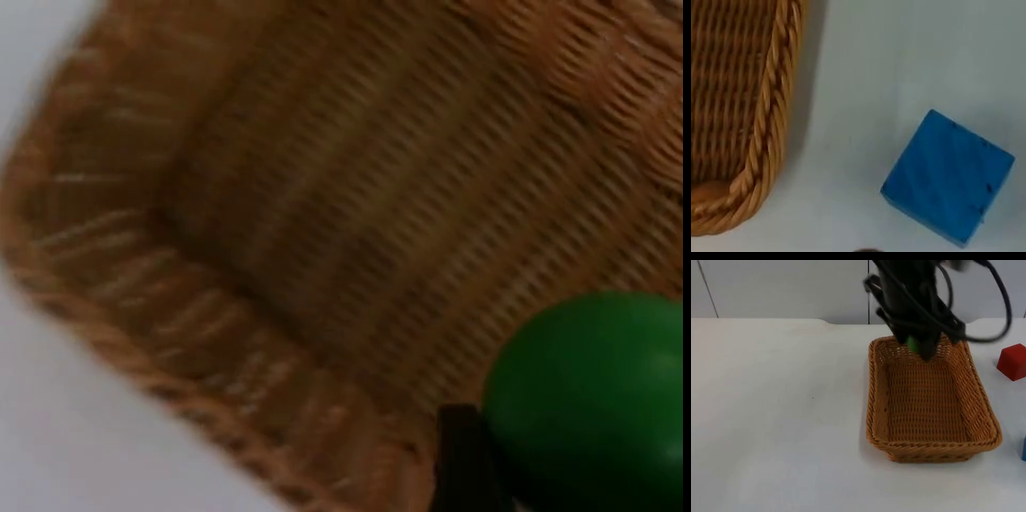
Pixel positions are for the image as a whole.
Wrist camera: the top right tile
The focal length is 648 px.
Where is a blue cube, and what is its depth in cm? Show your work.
Pixel: (948, 178)
Edge pixels: (920, 222), (973, 133)
Size in the image = sqrt((973 - 920)**2 + (222 - 133)**2) = 104 px
Physical size ~ 5.1 cm
Depth = focal length * physical size / size in the image = 648 * 5.1 / 104 = 31.8 cm
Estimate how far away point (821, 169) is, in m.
0.373
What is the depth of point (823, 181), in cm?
37.1
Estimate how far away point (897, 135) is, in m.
0.375
